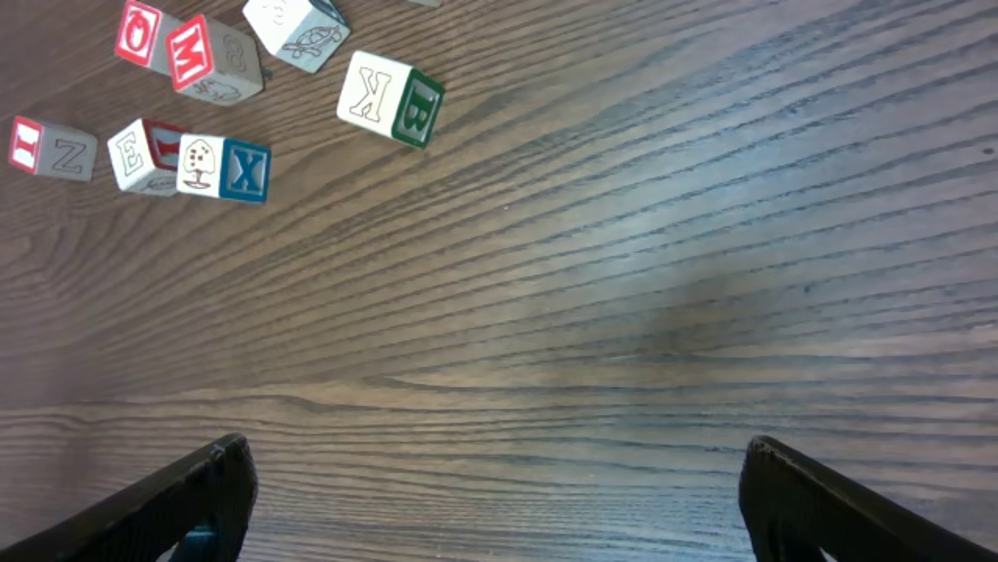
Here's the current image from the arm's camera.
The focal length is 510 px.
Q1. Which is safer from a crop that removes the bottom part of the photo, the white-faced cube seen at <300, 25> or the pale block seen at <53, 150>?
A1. The white-faced cube.

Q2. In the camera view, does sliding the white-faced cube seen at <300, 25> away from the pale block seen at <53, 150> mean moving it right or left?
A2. Right.

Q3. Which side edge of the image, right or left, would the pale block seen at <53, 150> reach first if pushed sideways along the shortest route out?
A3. Left.

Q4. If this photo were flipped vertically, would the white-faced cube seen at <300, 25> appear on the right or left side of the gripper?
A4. Left.

